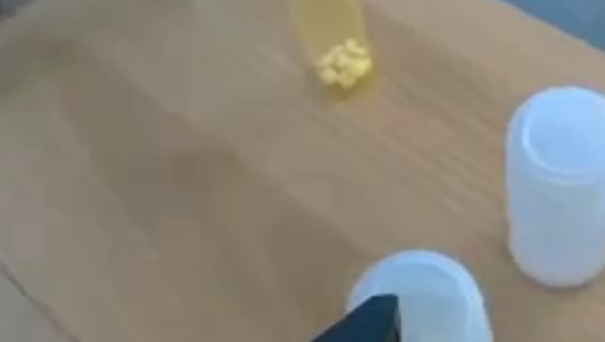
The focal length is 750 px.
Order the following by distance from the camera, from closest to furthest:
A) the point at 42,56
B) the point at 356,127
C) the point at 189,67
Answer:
the point at 356,127 → the point at 189,67 → the point at 42,56

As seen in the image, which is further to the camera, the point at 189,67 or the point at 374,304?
the point at 189,67

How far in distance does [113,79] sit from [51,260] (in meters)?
0.075

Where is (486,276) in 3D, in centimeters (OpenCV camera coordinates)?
(5.8, 3.3, 22.8)

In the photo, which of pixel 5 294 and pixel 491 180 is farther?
pixel 5 294

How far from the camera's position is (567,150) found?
17.9 centimetres

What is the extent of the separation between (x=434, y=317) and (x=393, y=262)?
0.017m

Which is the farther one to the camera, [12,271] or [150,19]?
[150,19]

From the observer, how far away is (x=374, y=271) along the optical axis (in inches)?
6.81

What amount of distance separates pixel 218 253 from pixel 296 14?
0.274 feet

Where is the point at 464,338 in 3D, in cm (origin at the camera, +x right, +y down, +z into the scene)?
(3.6, 3.7, 16.1)

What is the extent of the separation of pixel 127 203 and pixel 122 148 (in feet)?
0.077

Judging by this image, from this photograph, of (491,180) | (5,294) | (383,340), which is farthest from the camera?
(5,294)

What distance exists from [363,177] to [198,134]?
65 mm

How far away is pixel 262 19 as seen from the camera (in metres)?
0.310

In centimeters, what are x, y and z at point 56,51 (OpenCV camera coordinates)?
(-9.5, -4.7, 32.6)

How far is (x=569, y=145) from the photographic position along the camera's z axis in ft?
0.589

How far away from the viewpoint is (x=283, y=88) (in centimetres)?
28.7

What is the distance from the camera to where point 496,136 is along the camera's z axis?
0.834 ft

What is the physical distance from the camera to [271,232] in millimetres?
255

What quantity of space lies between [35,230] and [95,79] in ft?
0.210

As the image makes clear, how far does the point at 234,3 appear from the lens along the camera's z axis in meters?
0.318

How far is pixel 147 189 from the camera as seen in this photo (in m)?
0.278
